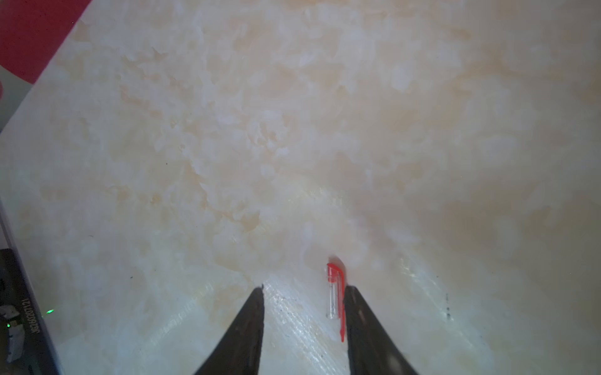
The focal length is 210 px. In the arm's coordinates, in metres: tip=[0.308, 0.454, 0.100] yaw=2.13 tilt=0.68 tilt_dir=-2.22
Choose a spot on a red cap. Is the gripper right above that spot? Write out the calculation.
Red cap: at (335, 292)
Where the gripper would land: (327, 261)
Offset right in the picture ≈ 0.005 m
Offset up in the picture ≈ -0.022 m
Picture right, in the arm's axes = (cos(yaw), sin(yaw)) = (cos(2.13), sin(2.13)) = (-0.531, 0.848)
Picture up, in the arm's axes = (-sin(yaw), cos(yaw)) = (-0.848, -0.531)
Move = offset right * picture right + offset up * picture up = 0.005 * (-0.531, 0.848) + (-0.022) * (-0.848, -0.531) = (0.016, 0.016) m
Goal = tip + move = (0.308, 0.454) + (0.016, 0.016) = (0.324, 0.470) m
Distance to move = sqrt(0.016^2 + 0.016^2) = 0.023 m
Lined up (within 0.02 m)? 0.023 >= 0.02, so no
